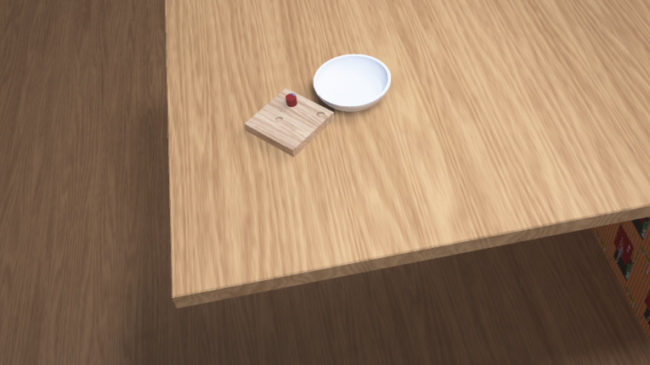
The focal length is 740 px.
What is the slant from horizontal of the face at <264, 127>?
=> around 0°
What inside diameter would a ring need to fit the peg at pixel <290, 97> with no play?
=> around 1.7 centimetres
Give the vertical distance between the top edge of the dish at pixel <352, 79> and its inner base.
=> around 2.1 centimetres
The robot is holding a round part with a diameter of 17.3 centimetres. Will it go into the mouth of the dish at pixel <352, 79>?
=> nope
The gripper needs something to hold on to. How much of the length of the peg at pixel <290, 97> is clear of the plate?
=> around 1.4 centimetres
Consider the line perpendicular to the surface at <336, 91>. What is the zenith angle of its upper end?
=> around 0°
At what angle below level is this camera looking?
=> around 49°
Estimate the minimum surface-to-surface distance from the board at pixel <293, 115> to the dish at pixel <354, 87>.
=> around 0.8 centimetres
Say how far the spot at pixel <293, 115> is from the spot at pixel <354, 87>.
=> around 12.1 centimetres
